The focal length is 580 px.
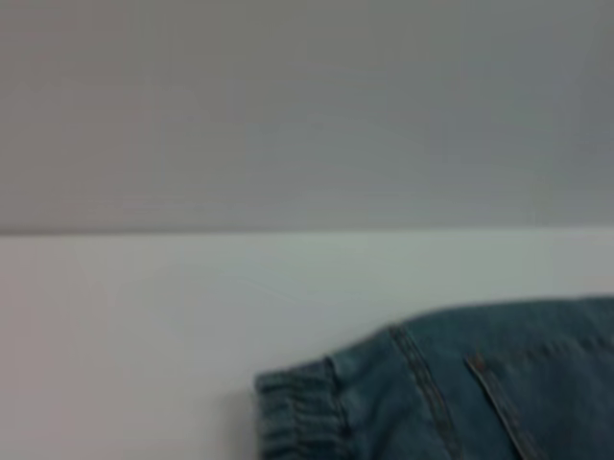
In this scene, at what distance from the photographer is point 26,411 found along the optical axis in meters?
0.316

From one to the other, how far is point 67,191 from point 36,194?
0.069 ft

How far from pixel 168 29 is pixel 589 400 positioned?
1.124ft

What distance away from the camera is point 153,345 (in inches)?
14.25

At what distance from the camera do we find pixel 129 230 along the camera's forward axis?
444mm

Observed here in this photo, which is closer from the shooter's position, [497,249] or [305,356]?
[305,356]

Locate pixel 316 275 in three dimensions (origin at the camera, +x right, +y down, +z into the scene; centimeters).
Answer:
(1.1, 3.2, 43.4)

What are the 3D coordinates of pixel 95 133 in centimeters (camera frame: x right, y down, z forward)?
(-13.6, -6.6, 39.0)

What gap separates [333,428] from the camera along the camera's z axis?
310 mm

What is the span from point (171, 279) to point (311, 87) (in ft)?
0.541

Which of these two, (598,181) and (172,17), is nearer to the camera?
(172,17)

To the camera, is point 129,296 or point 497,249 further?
point 497,249

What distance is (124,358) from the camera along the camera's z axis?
35.1cm

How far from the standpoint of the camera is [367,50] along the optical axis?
37.6 centimetres

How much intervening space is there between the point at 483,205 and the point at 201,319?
240mm

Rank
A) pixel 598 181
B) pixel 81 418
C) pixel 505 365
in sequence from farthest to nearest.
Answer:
1. pixel 598 181
2. pixel 505 365
3. pixel 81 418

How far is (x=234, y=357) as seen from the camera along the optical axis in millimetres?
360

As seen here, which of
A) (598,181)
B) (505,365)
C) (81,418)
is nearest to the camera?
(81,418)

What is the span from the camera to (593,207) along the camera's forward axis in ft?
1.585

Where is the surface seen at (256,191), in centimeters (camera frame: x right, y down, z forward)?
(-3.3, -3.1, 43.4)

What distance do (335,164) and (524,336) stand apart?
17.7 cm

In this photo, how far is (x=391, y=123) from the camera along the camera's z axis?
0.411 metres

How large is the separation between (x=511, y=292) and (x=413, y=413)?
0.153 m
